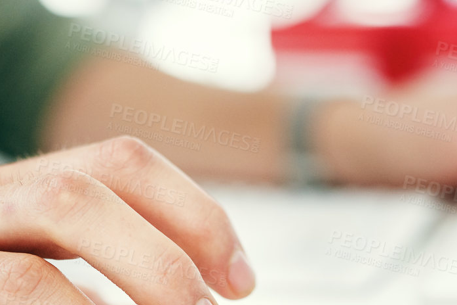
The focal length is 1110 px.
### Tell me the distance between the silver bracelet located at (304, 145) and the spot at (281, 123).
The segment joining the silver bracelet located at (304, 145) and the spot at (281, 123) has a length of 1.9 cm.

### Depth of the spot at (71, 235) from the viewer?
From the lens, the spot at (71, 235) is about 31.0 cm away.

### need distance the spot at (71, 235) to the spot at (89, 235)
The distance of the spot at (71, 235) from the spot at (89, 235) is about 0.5 cm.

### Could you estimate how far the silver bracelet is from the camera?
The depth of the silver bracelet is 64.9 cm.

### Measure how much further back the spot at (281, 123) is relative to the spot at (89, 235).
Depth-wise, the spot at (281, 123) exceeds the spot at (89, 235) by 33.7 cm.

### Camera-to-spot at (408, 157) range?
The spot at (408, 157) lies at roughly 59.6 cm from the camera.

